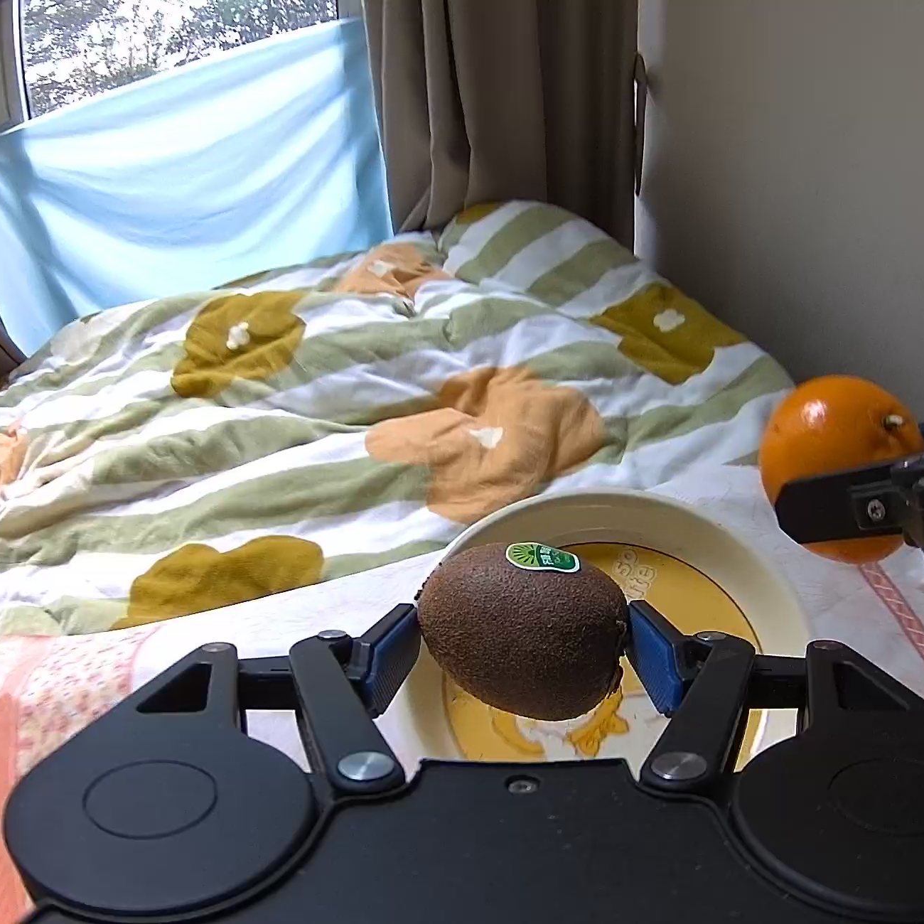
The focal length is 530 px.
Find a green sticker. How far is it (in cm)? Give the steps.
Location: (532, 556)
Endpoints: (506, 554), (577, 559)
Size in pixels = √((577 - 506)² + (559 - 554)²) = 71 px
Real size ≈ 1.9 cm
Distance = focal length × real size / size in pixels = 530 × 1.9 / 71 = 14.2 cm
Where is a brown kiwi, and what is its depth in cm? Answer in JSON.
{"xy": [532, 643], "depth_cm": 12.1}
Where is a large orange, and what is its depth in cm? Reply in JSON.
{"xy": [836, 421], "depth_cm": 12.8}
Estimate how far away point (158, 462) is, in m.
0.58
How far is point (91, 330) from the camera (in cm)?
79.1
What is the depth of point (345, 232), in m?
1.17
